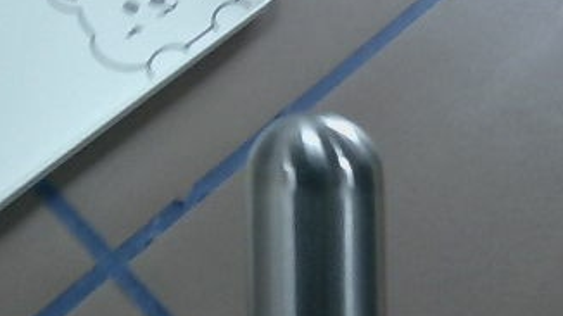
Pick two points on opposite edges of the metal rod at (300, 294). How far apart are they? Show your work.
Physical span ≈ 1.8 cm
Edges: (250, 295), (380, 293)
Span in the image = √((380 - 250)² + (295 - 293)²) = 130 px
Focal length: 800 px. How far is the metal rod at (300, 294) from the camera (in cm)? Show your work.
Distance from the camera = focal length · physical span / span in the image = 800 · 1.8 / 130 = 11.1 cm
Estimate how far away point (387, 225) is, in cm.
44.3
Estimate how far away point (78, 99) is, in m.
0.457
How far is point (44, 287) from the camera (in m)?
0.391
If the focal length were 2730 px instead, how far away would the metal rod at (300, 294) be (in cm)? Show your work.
Distance from the camera = focal length · physical span / span in the image = 2730 · 1.8 / 130 = 37.8 cm
